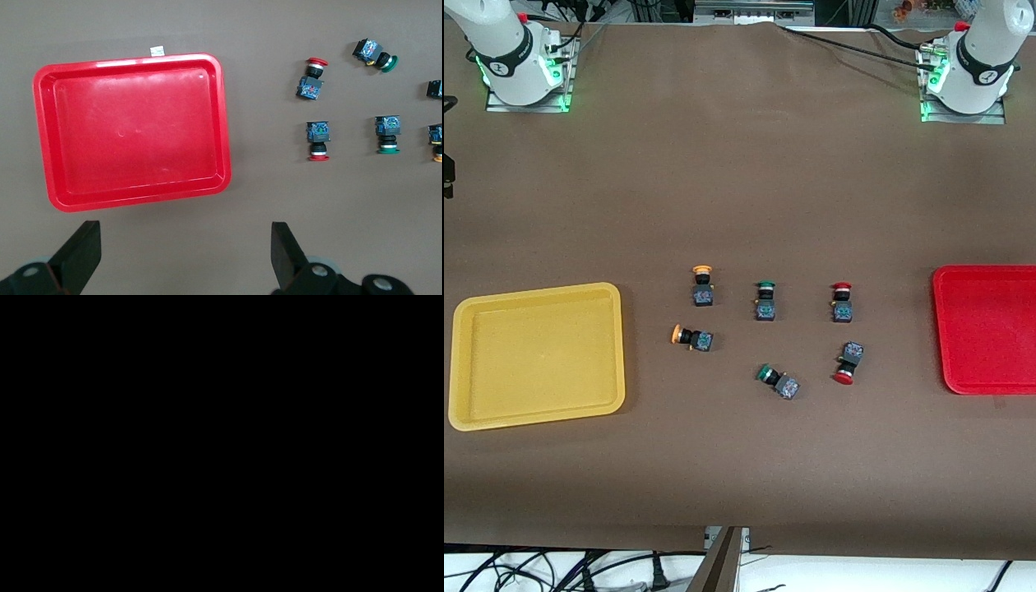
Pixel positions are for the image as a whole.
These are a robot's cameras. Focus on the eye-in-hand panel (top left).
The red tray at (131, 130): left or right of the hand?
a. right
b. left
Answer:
b
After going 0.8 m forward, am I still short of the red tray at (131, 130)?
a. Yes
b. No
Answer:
b
